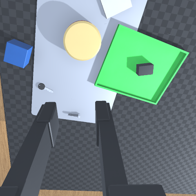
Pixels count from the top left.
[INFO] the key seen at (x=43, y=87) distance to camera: 16.5 in
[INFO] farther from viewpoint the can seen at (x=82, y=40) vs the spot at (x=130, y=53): the spot at (x=130, y=53)
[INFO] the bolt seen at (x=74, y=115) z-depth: 18.4 in
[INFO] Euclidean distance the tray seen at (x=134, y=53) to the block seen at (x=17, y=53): 10.9 in
